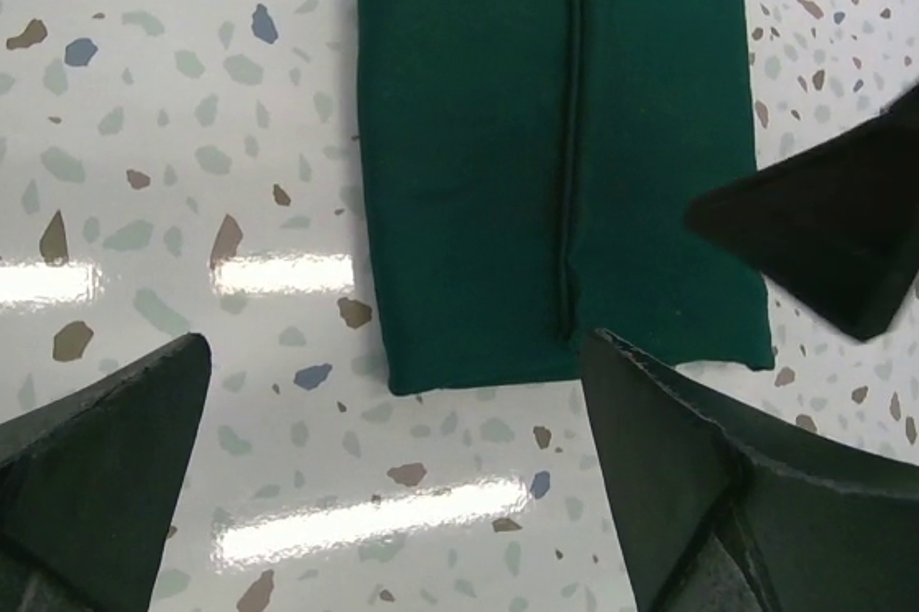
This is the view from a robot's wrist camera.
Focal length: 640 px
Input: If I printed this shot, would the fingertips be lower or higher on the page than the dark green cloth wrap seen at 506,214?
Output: lower
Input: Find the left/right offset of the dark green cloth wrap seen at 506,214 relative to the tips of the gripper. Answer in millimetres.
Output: 49 millimetres right
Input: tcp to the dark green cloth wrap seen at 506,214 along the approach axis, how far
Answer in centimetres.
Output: 16 centimetres
